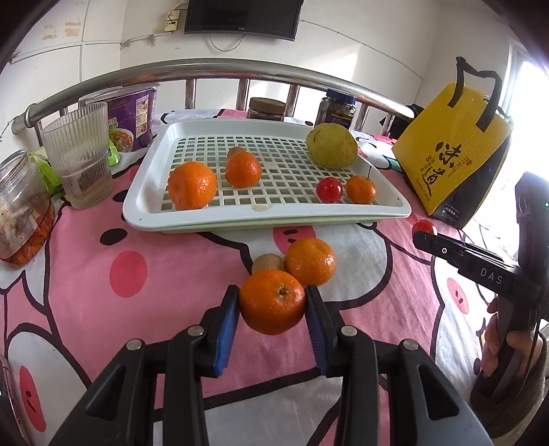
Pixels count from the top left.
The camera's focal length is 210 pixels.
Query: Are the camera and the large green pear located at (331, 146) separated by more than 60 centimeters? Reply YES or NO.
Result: NO
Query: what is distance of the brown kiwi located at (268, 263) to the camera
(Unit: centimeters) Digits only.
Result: 15.0
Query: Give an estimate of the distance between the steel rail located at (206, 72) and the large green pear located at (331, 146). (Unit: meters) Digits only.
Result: 0.399
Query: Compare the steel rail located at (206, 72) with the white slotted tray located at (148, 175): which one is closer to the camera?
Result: white slotted tray
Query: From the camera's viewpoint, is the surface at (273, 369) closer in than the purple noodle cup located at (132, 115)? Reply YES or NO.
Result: YES
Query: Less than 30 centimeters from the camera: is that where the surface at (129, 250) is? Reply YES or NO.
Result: YES
